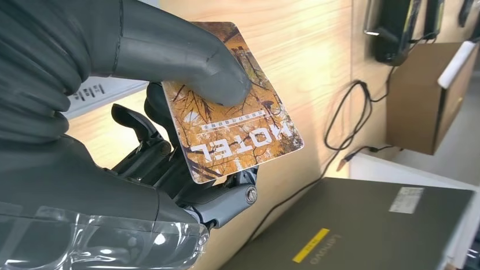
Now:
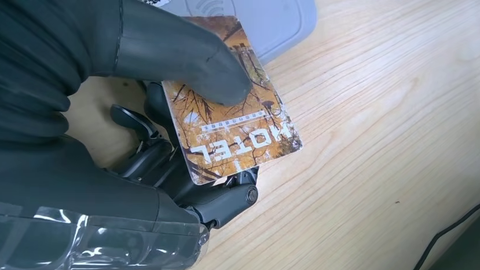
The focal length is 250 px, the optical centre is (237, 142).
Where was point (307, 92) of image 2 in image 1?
hidden
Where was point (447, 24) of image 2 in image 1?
[287, 60]
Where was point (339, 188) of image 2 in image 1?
hidden
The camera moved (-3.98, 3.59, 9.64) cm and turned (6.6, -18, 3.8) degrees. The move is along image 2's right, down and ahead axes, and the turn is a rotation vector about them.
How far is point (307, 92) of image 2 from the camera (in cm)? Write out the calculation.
Match in image 1: hidden, so can't triangulate
Estimated depth ≈ 21.0 cm
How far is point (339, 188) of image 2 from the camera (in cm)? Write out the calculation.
Match in image 1: hidden, so can't triangulate
Estimated depth ≈ 23.7 cm
